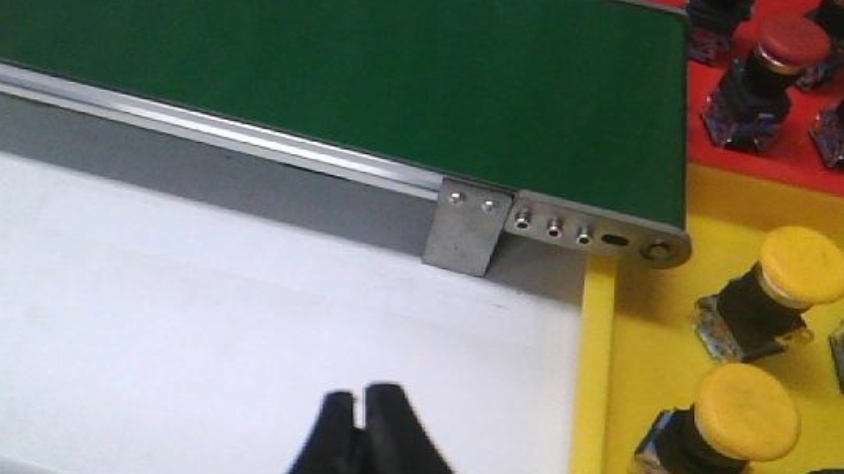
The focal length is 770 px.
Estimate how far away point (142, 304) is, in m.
0.376
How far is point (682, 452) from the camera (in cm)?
31.6
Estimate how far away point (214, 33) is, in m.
0.386
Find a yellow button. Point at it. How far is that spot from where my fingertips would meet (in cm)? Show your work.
Where the fingertips would meet: pixel (376, 449), depth ≈ 11.7 cm
Yellow button: pixel (745, 411), depth ≈ 28.7 cm
Forward = object depth − fingertip depth = 28.7 − 11.7 = 17.0 cm
Right of the fingertips ≈ 13.9 cm
Down from the fingertips ≈ 3.2 cm
Distance = √(forward² + right² + down²) = √(17.0² + 13.9² + 3.2²) = 22.2 cm
